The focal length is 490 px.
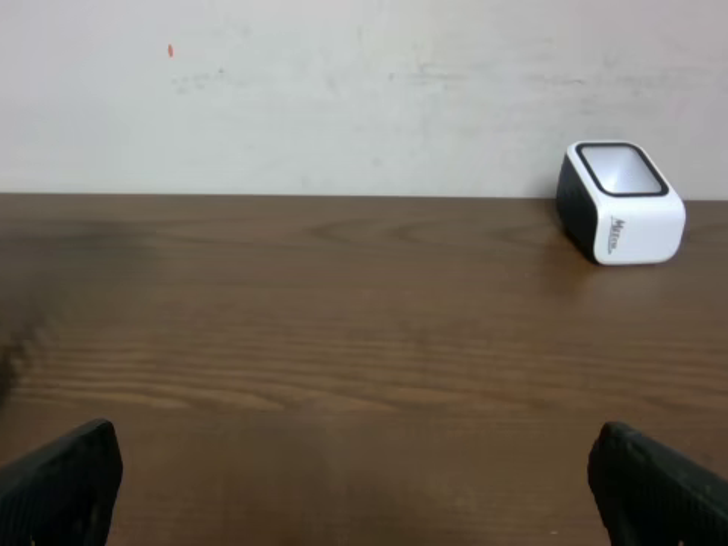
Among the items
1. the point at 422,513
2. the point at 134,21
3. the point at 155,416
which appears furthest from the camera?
the point at 134,21

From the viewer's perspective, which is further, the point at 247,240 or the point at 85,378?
the point at 247,240

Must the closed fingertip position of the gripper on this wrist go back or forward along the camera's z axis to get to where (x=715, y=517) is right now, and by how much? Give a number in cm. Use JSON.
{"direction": "back", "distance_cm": 3.1}

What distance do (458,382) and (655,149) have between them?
43.5 centimetres

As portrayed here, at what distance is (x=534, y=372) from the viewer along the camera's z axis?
35.5 centimetres

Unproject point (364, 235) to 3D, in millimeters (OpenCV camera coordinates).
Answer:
(1, -40, 529)

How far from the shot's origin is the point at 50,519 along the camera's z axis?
0.246 feet

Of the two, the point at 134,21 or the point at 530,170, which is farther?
the point at 530,170

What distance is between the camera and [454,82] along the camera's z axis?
549 mm

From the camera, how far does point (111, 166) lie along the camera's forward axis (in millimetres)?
597

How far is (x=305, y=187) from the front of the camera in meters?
0.61

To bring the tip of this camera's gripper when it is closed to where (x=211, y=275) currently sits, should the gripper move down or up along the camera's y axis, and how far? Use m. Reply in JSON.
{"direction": "up", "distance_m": 0.032}

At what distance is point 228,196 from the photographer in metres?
0.62

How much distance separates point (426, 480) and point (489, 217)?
36.3 centimetres

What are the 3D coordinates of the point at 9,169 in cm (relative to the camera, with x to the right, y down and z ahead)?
(-44.1, -12.9, 59.8)

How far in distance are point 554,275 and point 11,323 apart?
476mm

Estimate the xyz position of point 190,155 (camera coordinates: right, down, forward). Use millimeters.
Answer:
(-210, -142, 590)

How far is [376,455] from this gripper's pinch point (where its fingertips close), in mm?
211

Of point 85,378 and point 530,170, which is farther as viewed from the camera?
point 530,170

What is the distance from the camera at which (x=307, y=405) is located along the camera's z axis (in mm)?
325

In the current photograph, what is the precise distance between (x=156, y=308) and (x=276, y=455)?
0.19 metres

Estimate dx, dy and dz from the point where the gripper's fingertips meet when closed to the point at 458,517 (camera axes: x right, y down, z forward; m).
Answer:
(0.053, 0.096, 0.165)

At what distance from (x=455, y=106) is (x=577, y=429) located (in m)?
0.38

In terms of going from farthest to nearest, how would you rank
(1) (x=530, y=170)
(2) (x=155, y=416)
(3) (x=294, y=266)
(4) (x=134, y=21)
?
(1) (x=530, y=170)
(4) (x=134, y=21)
(3) (x=294, y=266)
(2) (x=155, y=416)

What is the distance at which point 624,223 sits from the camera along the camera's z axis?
1.500 ft

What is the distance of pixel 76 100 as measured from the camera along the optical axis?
1.826 feet

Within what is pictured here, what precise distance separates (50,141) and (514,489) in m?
0.62
